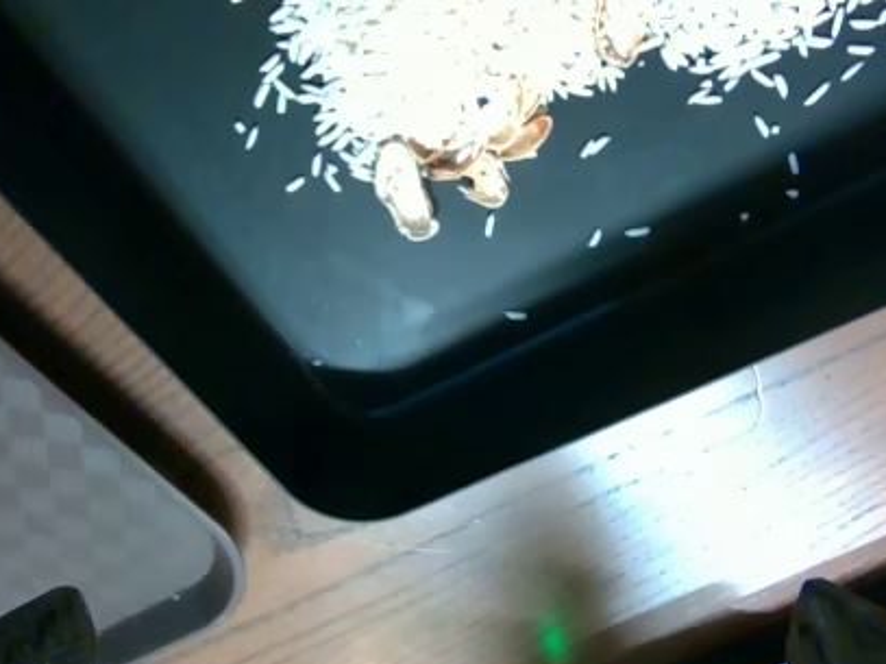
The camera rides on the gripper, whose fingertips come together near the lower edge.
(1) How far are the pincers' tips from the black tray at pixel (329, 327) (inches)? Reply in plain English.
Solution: The gap between the jaw tips and the black tray at pixel (329, 327) is about 5.5 inches.
